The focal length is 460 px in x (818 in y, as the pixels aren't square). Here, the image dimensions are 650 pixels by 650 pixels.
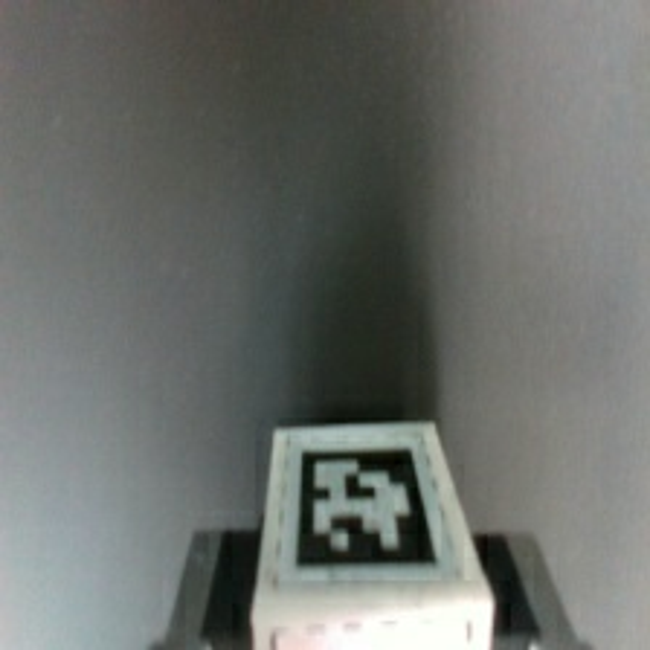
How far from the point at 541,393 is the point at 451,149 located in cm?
3.4

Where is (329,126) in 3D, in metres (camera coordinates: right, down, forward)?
(0.000, -0.020, 0.084)

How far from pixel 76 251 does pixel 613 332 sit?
0.10 meters

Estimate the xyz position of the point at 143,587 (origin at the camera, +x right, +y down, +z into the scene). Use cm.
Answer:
(-4.0, 3.3, 10.0)

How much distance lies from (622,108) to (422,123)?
0.04 m

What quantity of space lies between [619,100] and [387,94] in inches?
1.67

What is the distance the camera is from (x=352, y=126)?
0.275ft

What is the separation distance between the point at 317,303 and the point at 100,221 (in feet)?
0.14

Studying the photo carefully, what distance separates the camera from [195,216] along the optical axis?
0.09 meters

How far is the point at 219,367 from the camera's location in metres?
0.09

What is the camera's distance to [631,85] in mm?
83

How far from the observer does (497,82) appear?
83 mm

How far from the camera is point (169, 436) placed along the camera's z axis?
9.4 cm

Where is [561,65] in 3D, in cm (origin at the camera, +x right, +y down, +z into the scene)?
(4.2, -2.6, 8.2)

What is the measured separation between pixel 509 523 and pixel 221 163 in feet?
0.24

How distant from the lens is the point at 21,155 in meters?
0.08

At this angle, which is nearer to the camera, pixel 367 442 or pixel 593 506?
pixel 367 442

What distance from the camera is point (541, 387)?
0.306 feet

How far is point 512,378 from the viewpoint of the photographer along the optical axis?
0.305 ft
